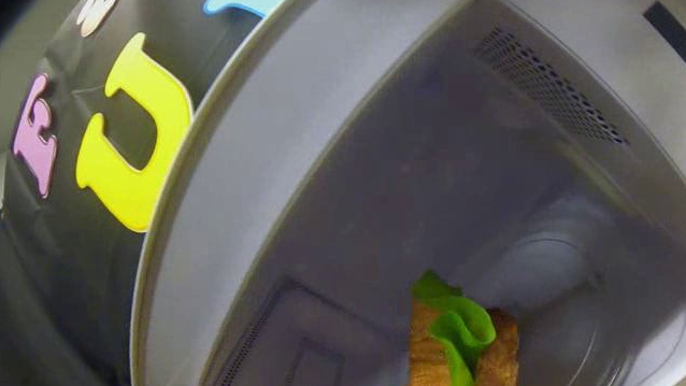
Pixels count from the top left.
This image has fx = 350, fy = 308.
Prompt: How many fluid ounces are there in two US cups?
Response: 16 fluid ounces

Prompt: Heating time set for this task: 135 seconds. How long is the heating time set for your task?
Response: The heating time is set to 135 seconds.

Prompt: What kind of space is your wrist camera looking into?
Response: It is looking into a grey, box-like interior with perforated vents, which looks like the inside of a microwave.

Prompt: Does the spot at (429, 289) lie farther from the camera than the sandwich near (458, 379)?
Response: yes

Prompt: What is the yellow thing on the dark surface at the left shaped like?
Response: It is shaped like the capital letter U.

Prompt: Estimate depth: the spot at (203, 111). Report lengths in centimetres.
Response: Somewhere near 7.9 cm.

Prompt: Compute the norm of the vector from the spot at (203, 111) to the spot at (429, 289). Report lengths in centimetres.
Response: Best guess: 9.5 cm.

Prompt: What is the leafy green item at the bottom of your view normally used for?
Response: It looks like lettuce, which is normally eaten as food, or used as a filling or in salads.

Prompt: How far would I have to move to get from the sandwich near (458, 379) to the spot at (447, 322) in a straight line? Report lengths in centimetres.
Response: Somewhere around 2.1 cm.

